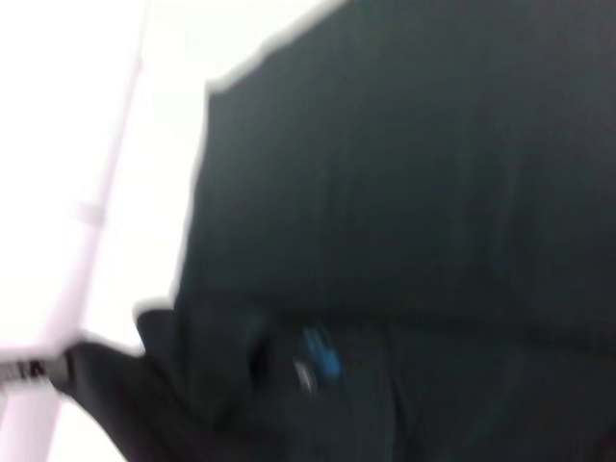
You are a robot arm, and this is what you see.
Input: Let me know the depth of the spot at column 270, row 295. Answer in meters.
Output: I'd say 0.499 m.
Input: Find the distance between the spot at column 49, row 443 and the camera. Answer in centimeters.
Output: Maybe 87.9 cm.
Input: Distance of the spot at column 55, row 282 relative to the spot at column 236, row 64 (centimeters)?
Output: Straight line: 44.8 cm.
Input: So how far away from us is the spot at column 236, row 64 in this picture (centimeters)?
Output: The camera is 71.2 cm from the spot at column 236, row 64.
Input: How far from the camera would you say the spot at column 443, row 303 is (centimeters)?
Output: About 35.1 cm from the camera.
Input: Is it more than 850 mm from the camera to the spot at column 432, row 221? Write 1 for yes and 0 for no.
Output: 0
